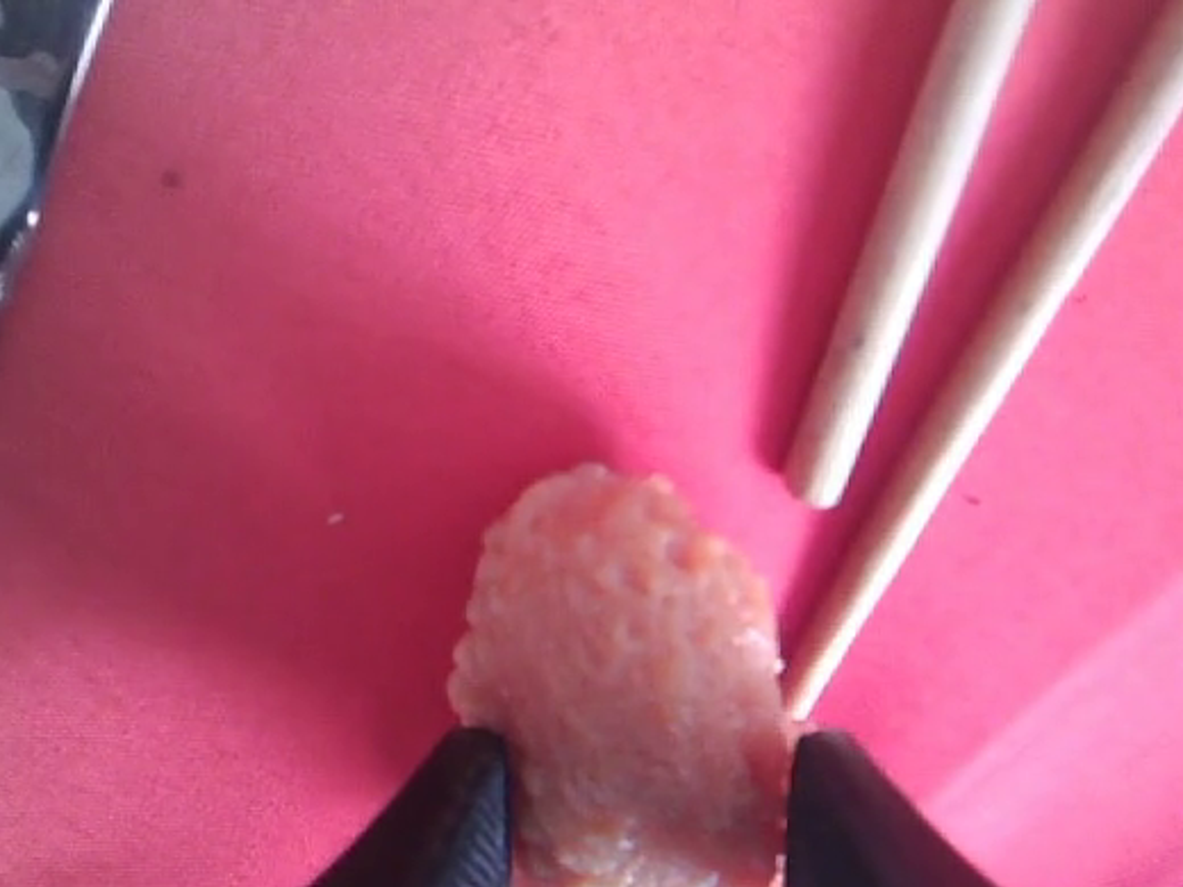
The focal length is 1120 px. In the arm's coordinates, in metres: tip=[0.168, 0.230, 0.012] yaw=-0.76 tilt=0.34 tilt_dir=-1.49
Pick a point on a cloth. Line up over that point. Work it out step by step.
Cloth: at (258, 456)
Where the gripper would land: (656, 816)
Offset right in the image: about -0.034 m
Offset up in the image: about 0.038 m
Image right, in the arm's axes = (cos(yaw), sin(yaw)) = (cos(-0.76), sin(-0.76)) = (0.725, -0.689)
Image up, in the arm's axes = (-sin(yaw), cos(yaw)) = (0.689, 0.725)
Move = offset right * image right + offset up * image up = -0.034 * (0.725, -0.689) + 0.038 * (0.689, 0.725) = (0.002, 0.051) m
New position = tip + move = (0.168, 0.230) + (0.002, 0.051) = (0.170, 0.281) m
Distance to move = sqrt(0.002^2 + 0.051^2) = 0.051 m
Already lined up (within 0.02 m)? 0.051 >= 0.02, so no
